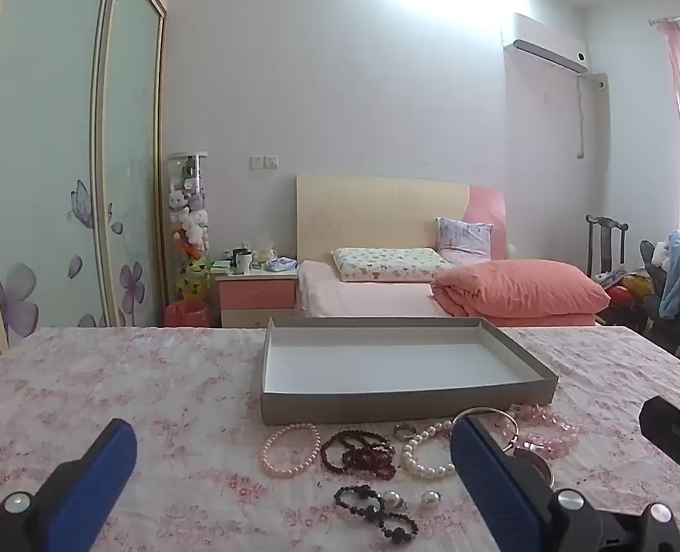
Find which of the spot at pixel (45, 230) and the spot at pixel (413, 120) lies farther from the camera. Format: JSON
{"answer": "spot at pixel (413, 120)"}

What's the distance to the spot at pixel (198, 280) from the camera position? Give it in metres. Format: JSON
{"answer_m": 2.15}

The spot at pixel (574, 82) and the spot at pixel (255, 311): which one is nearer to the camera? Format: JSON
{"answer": "spot at pixel (255, 311)"}

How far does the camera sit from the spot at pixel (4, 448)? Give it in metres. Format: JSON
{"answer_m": 0.22}

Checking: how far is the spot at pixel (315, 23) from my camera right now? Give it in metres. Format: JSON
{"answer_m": 2.16}

